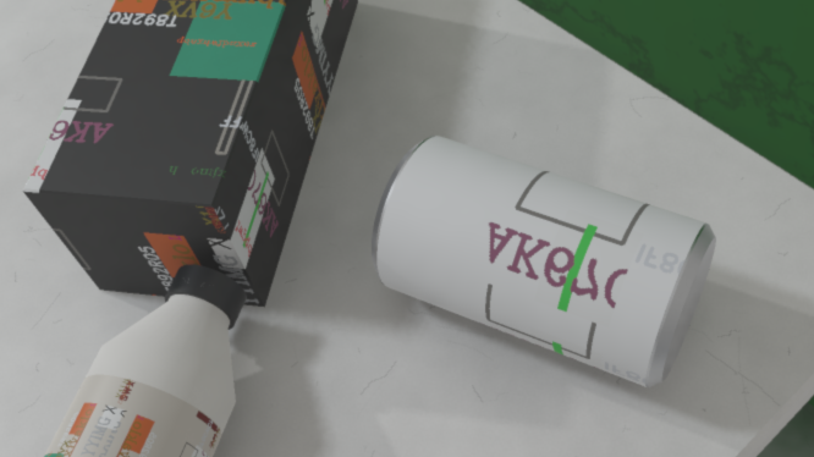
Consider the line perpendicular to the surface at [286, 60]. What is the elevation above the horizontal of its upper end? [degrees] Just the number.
0
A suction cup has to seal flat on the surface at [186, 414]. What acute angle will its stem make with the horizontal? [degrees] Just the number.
37
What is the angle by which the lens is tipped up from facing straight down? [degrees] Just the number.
35
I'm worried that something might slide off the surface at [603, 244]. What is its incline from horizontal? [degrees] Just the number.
10
